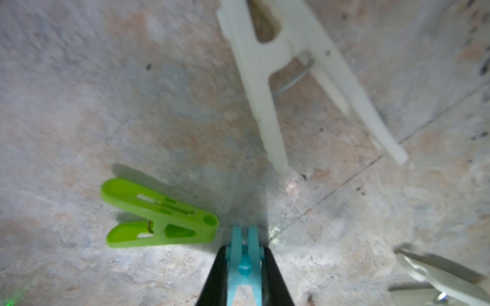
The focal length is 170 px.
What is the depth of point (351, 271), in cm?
10.6
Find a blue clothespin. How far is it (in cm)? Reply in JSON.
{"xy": [244, 256], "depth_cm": 8.0}
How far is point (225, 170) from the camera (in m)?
0.075
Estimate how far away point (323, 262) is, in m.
0.102
